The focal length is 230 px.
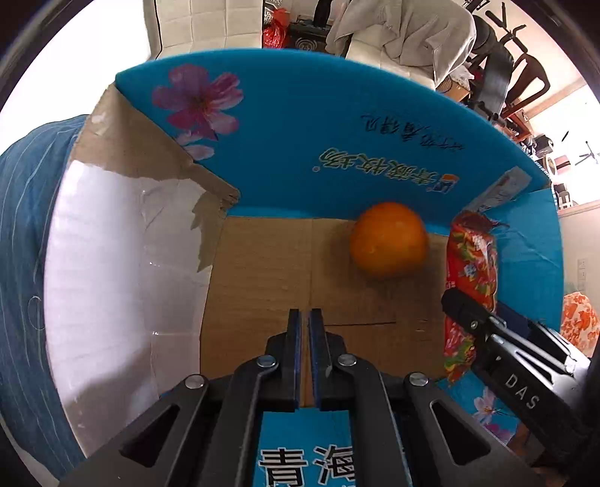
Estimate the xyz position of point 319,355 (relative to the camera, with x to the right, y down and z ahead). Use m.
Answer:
(0.008, 0.040, 0.084)

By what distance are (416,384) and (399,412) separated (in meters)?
0.012

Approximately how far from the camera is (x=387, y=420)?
47 mm

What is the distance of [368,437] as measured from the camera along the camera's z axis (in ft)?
0.139

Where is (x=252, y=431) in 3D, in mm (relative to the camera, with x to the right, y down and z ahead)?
(-13, 48, 48)

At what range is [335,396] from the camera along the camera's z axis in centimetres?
6.5

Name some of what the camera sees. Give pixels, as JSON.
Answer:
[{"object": "orange", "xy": [388, 240]}, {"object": "packet", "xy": [471, 270]}, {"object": "open blue cardboard box", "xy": [338, 124]}]

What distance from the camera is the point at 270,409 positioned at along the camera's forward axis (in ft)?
0.208

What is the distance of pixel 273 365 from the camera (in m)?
0.076

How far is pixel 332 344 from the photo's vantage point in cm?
9.2

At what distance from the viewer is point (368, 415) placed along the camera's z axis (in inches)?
1.98

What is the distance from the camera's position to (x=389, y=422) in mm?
46
